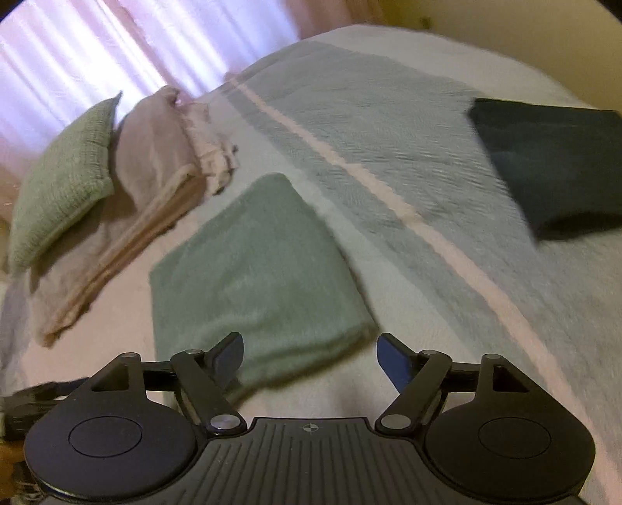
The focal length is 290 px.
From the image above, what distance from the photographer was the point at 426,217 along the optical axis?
1.076ft

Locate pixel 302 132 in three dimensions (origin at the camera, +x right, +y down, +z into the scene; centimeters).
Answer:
(-0.8, -26.2, 52.0)

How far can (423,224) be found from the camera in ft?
1.07

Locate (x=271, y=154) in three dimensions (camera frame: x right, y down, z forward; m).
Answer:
(-0.068, -0.216, 0.523)

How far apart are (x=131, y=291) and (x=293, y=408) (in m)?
0.42

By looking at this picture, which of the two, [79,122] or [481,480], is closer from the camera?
[481,480]

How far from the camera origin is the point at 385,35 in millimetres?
636

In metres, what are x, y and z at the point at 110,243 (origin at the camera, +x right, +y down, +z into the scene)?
(-0.405, -0.051, 0.498)

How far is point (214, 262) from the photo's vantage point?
0.36 metres

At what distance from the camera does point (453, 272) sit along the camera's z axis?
283 mm

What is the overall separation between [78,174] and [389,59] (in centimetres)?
74.8

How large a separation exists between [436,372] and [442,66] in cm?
66.2

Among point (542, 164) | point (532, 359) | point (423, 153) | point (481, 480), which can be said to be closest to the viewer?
point (481, 480)

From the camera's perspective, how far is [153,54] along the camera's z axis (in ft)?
3.29

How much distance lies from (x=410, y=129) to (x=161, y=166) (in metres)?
0.45

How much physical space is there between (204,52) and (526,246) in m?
1.59

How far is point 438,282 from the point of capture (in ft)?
0.94

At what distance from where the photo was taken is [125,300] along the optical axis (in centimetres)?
50.1

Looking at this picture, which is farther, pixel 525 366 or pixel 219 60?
pixel 219 60

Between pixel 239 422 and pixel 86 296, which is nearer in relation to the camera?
pixel 239 422

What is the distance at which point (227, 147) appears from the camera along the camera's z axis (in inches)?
23.20

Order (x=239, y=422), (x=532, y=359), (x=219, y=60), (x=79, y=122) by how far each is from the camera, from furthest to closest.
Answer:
(x=219, y=60), (x=79, y=122), (x=532, y=359), (x=239, y=422)

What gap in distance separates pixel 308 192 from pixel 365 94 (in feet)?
0.93
